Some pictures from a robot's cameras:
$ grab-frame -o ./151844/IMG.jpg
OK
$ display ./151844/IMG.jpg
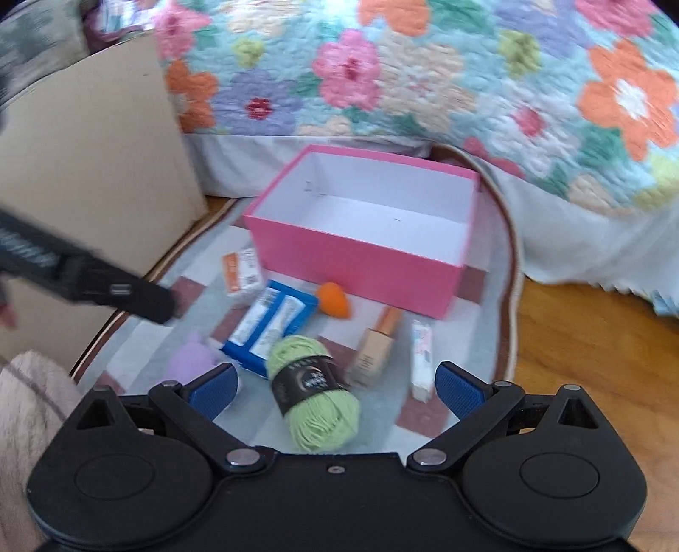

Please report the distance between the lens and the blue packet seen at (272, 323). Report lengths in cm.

approx. 39.1 cm

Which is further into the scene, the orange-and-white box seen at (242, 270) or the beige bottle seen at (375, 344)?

the orange-and-white box

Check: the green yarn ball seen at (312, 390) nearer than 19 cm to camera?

no

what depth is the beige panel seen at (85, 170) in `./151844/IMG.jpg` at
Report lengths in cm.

approx. 31.9 cm

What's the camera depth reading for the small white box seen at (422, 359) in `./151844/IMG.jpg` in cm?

approx. 34.4 cm

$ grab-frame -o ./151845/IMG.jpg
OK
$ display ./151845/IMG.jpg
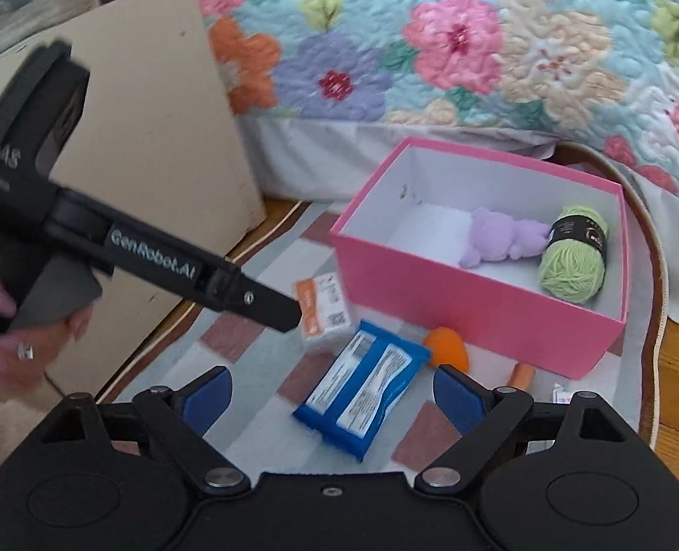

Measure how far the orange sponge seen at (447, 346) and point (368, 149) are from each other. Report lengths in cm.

approx. 31.9 cm

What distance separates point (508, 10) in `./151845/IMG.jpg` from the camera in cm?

approx. 28.8 cm

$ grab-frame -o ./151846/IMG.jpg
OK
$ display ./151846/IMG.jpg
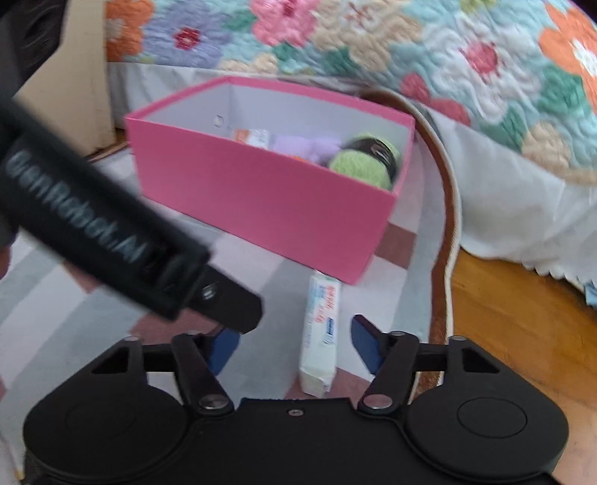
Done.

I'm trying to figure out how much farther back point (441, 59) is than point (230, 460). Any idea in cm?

approx. 19.3 cm

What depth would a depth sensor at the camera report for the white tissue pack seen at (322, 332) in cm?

approx. 18.1 cm

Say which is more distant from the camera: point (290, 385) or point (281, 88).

point (281, 88)

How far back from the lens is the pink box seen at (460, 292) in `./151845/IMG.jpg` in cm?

approx. 31.1 cm

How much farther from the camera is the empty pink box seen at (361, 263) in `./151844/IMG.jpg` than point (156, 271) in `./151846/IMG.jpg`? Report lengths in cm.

32.9 cm

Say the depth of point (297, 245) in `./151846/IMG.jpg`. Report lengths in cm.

approx. 25.6 cm

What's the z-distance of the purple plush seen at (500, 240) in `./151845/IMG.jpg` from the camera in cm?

approx. 41.3 cm

